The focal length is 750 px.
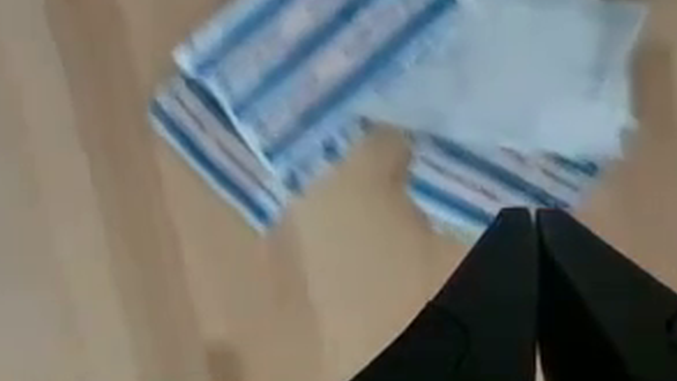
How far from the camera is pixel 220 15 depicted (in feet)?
0.85

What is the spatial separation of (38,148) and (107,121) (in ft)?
0.09

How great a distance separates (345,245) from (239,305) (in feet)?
0.15

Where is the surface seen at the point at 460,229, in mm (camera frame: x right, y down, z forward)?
(41, 13, 252)

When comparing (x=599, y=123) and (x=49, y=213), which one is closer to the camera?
(x=599, y=123)

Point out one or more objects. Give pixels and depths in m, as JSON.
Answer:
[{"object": "blue-striped packet", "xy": [486, 181], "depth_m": 0.246}]

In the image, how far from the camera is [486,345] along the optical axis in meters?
0.07

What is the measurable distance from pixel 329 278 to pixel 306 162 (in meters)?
0.04

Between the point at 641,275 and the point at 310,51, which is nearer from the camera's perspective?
the point at 641,275

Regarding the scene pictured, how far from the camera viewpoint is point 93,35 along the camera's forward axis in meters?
0.27

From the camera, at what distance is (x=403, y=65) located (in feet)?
0.80

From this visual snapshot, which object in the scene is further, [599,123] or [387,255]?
[387,255]

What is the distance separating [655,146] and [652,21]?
0.133ft

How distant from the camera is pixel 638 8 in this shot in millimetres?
223

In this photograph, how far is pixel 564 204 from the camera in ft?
0.80

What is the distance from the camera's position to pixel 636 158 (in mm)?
235

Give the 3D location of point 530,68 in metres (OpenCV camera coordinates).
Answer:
(0.061, -0.039, 0.232)

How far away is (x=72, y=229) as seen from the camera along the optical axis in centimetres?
28.9
